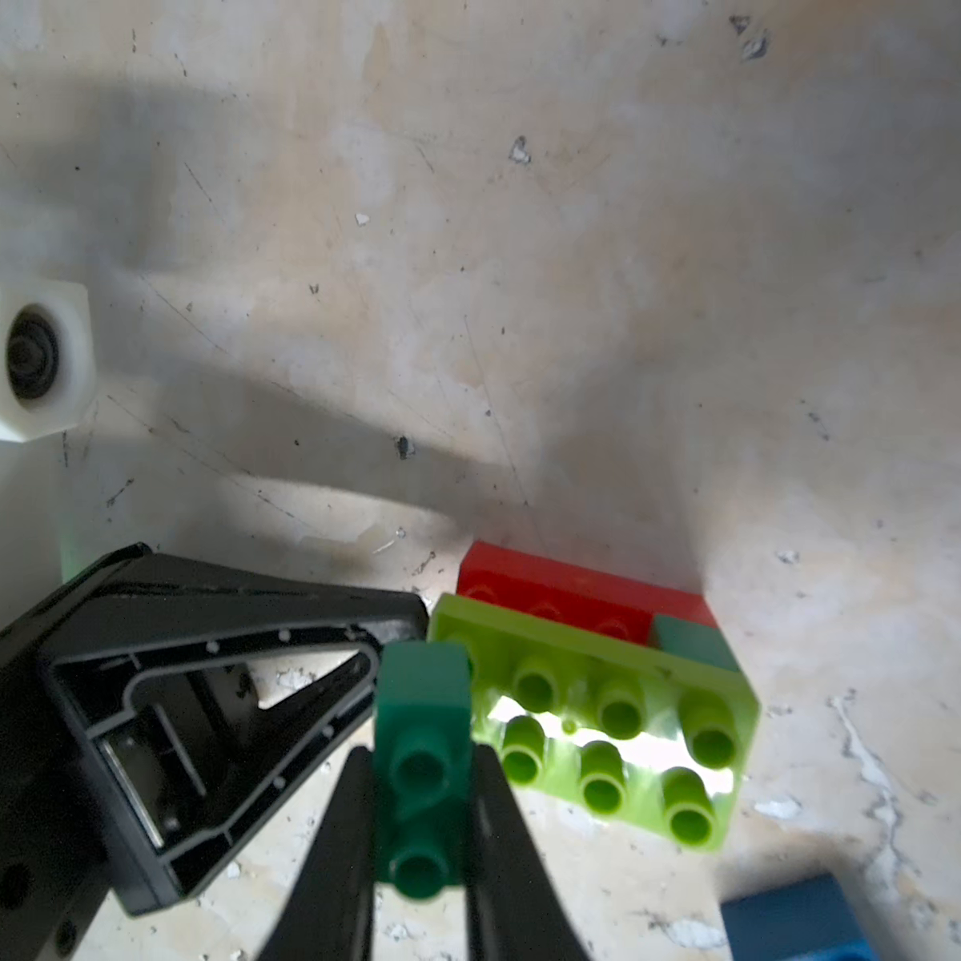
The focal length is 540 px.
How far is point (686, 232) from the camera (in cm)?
13.2
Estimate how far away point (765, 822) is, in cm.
14.7
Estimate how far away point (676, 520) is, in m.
0.142
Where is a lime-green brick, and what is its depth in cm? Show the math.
Position in the image: (619, 725)
Edge pixels: (560, 797), (603, 636)
Span in the image = sqrt((603 - 560)^2 + (797 - 636)^2) = 167 px
True span: about 3.2 cm
Depth = focal length * true span / span in the image = 540 * 3.2 / 167 = 10.3 cm
